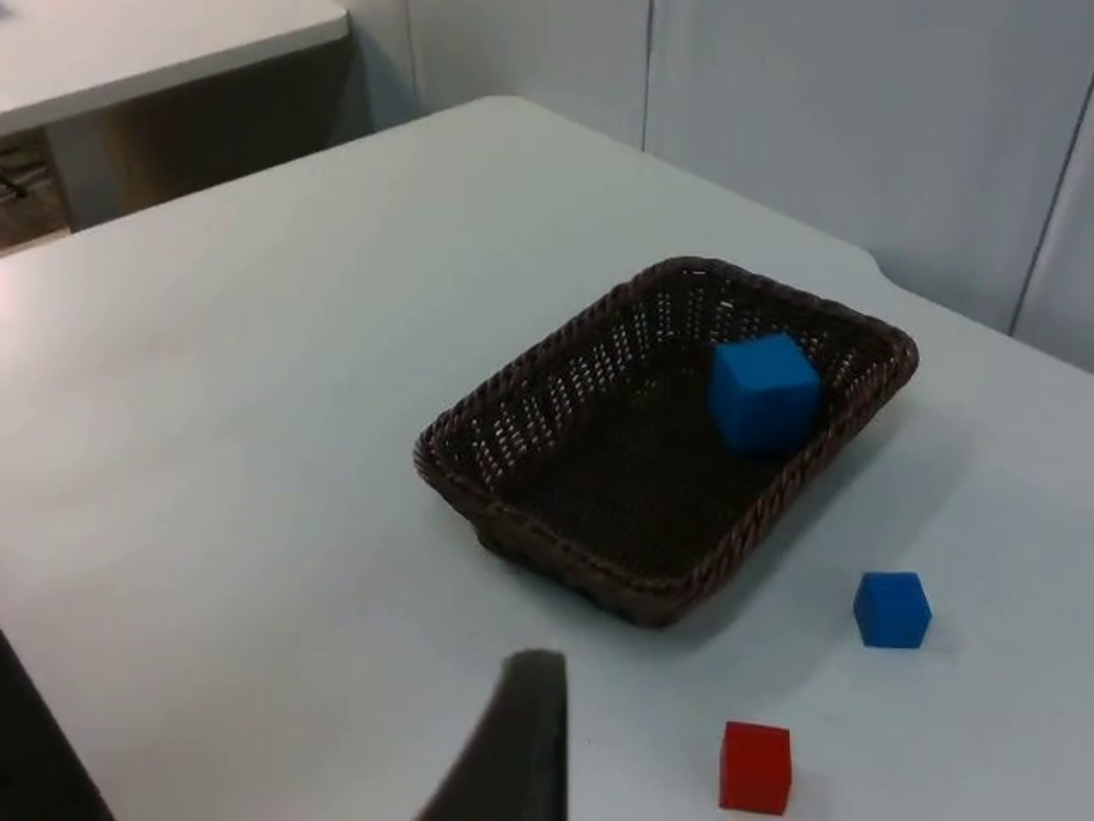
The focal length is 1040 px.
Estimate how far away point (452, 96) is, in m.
1.231
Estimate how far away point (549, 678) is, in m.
0.106
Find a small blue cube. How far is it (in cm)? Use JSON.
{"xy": [894, 609], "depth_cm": 54.2}
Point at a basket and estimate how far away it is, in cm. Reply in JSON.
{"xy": [447, 452], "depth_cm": 59.0}
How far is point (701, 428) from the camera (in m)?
0.681
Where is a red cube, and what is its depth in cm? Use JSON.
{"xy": [756, 765], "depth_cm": 47.3}
